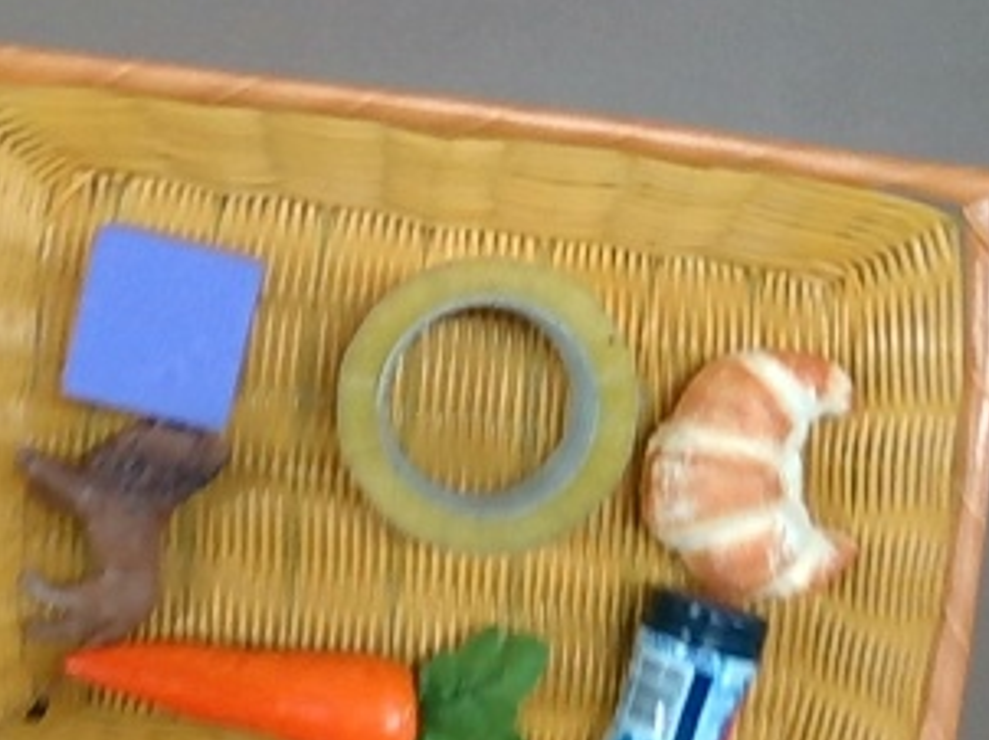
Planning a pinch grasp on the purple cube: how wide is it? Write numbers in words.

Six centimetres.

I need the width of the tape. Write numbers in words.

Eleven centimetres.

